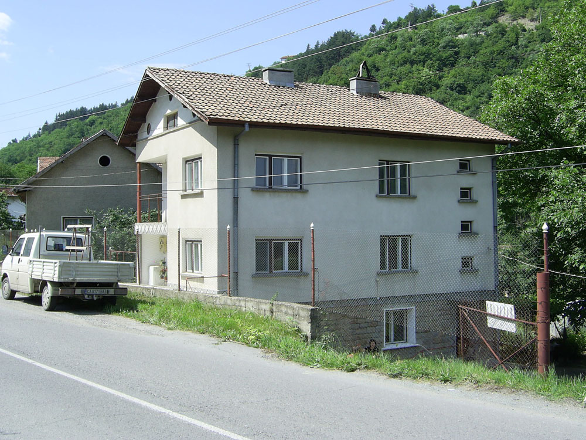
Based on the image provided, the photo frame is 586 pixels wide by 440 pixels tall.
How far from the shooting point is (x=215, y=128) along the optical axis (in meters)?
16.2

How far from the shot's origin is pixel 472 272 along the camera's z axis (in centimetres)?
1912

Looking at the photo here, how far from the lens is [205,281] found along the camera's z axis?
649 inches

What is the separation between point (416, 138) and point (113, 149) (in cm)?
1880

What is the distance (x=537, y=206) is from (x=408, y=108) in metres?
5.81

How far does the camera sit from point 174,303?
14.0 metres

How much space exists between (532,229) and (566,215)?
13.3 feet

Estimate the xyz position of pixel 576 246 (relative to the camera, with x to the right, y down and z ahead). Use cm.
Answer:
(896, 82, 1805)

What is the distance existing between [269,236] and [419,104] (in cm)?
948

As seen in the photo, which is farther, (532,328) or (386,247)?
(386,247)

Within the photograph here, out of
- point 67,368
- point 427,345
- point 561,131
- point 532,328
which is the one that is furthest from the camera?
point 561,131

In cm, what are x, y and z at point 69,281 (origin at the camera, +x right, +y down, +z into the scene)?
(-546, 150, 1397)

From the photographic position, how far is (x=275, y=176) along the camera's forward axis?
671 inches

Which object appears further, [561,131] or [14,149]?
[14,149]

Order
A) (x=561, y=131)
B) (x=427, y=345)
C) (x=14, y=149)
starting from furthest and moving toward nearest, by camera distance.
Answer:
(x=14, y=149)
(x=561, y=131)
(x=427, y=345)

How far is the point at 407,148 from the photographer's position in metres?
19.0

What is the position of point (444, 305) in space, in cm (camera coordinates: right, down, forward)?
(457, 259, 1723)

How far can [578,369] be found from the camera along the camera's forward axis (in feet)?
62.1

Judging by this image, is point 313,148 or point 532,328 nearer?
point 532,328

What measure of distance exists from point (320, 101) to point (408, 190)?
4.22 meters

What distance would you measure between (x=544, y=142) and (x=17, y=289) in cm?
1845

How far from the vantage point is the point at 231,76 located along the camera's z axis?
19.8 m

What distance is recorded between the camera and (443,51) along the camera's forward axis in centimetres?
5769
